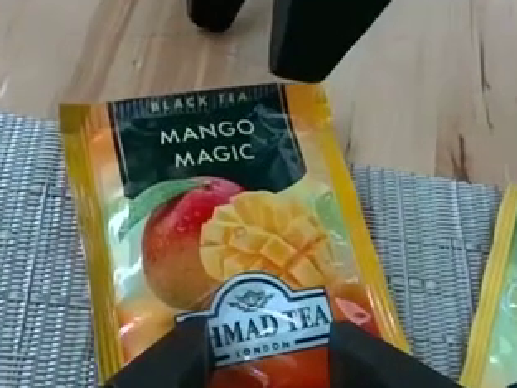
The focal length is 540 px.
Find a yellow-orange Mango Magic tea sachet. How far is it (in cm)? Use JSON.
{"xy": [226, 227], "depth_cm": 11.2}
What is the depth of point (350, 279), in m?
0.11
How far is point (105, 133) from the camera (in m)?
0.12
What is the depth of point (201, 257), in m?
0.11
